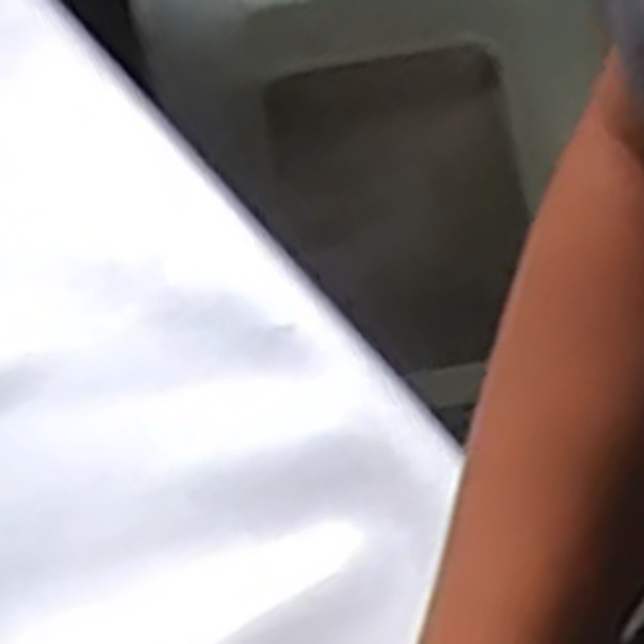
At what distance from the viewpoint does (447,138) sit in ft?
4.71

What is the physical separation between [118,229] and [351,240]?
0.85 m

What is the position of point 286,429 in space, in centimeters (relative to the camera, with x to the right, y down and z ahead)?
(-1.2, 3.6, 54.0)

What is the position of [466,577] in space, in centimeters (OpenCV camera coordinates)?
(4.0, 7.0, 44.1)

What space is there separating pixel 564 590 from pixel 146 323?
0.651 ft

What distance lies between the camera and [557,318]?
0.43 m

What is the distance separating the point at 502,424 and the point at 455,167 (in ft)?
3.33

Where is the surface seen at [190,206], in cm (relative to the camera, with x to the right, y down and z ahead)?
(-4.8, -4.3, 58.8)

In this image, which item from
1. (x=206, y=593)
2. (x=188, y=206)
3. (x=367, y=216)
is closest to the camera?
(x=206, y=593)

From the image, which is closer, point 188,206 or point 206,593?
point 206,593

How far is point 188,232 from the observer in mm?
581

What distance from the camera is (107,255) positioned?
584mm

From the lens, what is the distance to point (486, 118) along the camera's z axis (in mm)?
1441

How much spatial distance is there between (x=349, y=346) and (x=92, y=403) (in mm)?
90

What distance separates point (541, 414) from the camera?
433 millimetres

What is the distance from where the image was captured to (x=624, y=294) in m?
0.42

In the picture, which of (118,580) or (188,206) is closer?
(118,580)

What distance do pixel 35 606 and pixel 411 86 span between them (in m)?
0.96

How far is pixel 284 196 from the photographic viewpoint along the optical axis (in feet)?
4.64

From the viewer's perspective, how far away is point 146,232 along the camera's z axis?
0.59m

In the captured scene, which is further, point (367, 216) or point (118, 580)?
point (367, 216)

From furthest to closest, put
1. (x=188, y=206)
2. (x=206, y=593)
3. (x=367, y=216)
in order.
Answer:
(x=367, y=216), (x=188, y=206), (x=206, y=593)
